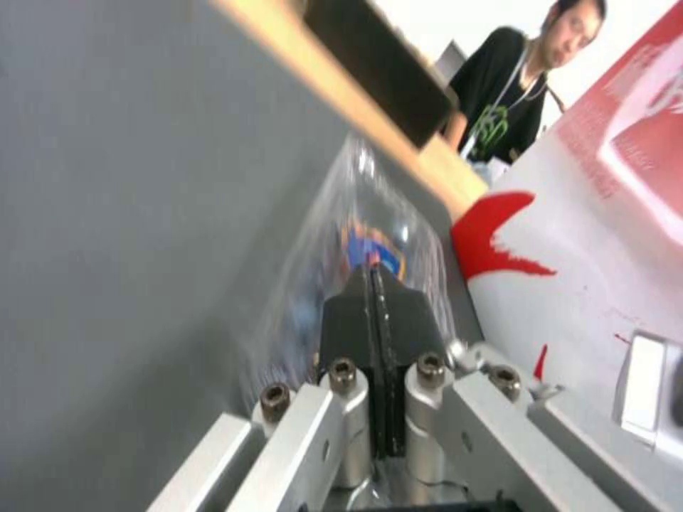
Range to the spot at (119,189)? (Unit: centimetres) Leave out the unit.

15.7

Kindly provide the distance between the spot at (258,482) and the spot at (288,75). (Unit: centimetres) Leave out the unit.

32.3

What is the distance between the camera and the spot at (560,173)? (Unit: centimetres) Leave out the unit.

31.6

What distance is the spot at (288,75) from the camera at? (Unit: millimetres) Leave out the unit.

342

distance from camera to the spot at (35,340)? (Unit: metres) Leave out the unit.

0.110

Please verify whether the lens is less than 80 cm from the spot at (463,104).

no

